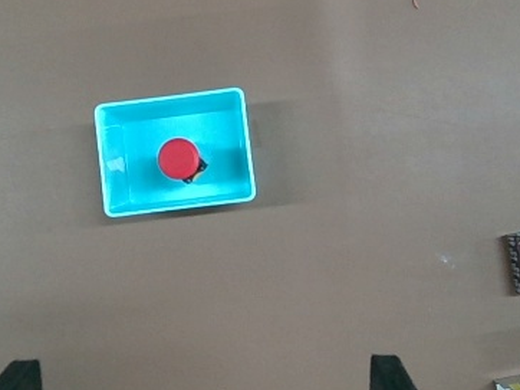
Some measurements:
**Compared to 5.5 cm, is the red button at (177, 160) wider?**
no

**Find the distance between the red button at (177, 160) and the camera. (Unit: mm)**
Close to 521 mm.

